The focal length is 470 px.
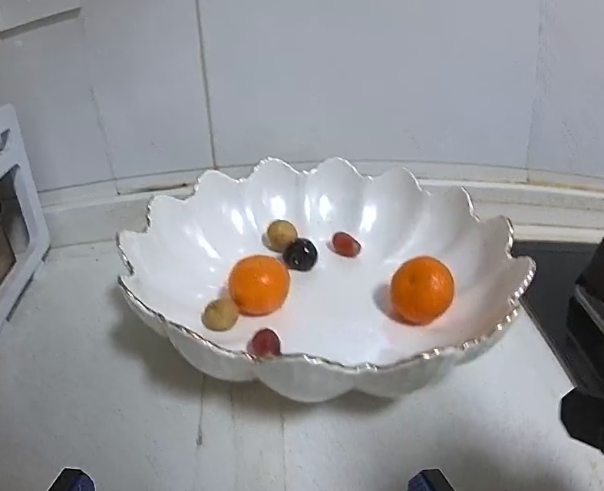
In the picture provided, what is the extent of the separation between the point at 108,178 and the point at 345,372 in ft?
1.156

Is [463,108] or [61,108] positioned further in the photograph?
[463,108]

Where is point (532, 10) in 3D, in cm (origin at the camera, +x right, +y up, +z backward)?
(23.8, 25.3, -40.3)

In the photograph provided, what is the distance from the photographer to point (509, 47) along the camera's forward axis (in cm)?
42.3

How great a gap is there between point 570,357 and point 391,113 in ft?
0.912

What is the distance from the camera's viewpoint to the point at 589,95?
448 mm

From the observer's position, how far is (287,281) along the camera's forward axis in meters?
0.335

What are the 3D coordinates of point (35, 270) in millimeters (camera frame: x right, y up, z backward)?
(-265, -15, -419)

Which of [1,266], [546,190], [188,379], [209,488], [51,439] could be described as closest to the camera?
[209,488]

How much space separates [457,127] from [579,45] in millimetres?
184

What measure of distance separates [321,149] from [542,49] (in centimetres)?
26.6

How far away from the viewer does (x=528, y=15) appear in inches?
15.98

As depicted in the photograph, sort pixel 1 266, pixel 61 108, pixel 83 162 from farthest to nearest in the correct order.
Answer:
1. pixel 83 162
2. pixel 61 108
3. pixel 1 266

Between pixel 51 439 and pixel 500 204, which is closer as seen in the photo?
pixel 51 439

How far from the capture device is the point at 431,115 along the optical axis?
0.456 m

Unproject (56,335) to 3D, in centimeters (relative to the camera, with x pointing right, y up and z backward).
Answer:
(-19.4, -6.5, -33.2)

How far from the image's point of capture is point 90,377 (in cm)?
29.1

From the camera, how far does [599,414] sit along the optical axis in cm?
12.7

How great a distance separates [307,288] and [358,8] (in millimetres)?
264

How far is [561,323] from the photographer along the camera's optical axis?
0.339m

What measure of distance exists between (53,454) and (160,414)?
0.072 meters

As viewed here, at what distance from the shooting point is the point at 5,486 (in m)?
0.207
